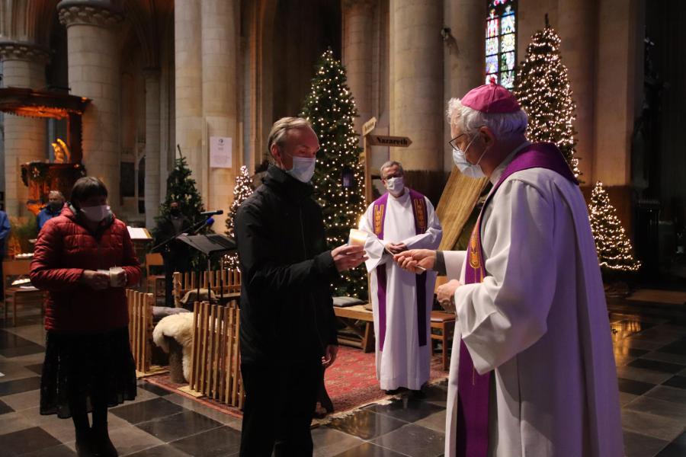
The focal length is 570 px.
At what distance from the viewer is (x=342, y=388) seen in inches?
228

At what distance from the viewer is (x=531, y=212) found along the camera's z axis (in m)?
1.91

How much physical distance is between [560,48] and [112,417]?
43.8ft

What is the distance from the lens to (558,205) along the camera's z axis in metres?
1.95

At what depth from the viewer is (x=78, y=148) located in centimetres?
1744

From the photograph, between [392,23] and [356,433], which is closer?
[356,433]

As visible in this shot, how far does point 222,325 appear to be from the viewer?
17.3ft

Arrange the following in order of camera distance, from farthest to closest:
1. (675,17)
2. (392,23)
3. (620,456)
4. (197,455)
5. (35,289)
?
(675,17), (392,23), (35,289), (197,455), (620,456)

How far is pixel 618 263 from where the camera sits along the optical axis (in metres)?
12.2

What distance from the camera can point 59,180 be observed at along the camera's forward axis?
57.0ft

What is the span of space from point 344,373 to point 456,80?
6566 mm

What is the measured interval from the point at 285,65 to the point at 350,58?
13.9 ft

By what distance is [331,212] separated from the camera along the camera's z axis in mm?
9461

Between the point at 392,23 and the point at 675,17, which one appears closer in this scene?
the point at 392,23

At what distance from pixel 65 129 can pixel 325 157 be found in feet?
85.0

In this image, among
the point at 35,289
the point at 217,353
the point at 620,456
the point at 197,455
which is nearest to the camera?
the point at 620,456

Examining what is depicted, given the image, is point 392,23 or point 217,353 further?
point 392,23

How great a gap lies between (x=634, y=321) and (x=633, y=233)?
5.27 m

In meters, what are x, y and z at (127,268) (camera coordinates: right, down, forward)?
(-1.49, 0.28, 3.98)

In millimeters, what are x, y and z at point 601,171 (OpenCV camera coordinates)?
(6325, -1388, 14008)

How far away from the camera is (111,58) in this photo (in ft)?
58.3

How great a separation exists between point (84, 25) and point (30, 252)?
6869 millimetres

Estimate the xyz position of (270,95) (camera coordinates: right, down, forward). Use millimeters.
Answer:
(-2632, -4859, 20938)
